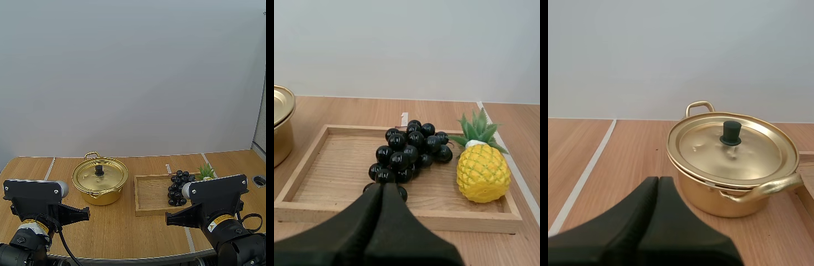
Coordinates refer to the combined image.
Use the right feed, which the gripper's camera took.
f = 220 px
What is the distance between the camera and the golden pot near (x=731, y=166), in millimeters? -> Its depth is about 245 mm.
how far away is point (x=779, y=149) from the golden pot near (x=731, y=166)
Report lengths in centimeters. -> About 8.2 cm.
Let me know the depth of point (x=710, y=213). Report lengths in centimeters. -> I'd say 26.9 cm.
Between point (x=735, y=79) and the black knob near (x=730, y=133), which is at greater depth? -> Point (x=735, y=79), I'd say.
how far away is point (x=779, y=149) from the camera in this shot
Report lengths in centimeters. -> The camera is 28.1 cm from point (x=779, y=149).
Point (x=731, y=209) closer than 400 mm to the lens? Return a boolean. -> True
